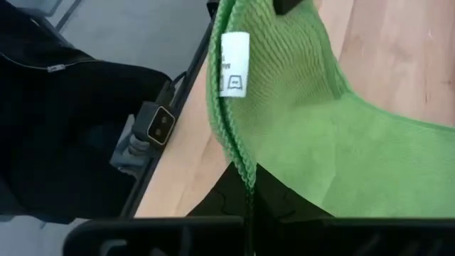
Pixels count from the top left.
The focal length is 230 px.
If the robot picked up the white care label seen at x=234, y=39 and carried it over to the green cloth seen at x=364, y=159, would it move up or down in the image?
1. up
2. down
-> 2. down
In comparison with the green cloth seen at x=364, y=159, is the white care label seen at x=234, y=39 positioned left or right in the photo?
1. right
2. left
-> 2. left
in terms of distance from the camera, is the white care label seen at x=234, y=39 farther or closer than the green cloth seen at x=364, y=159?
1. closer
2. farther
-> 1. closer
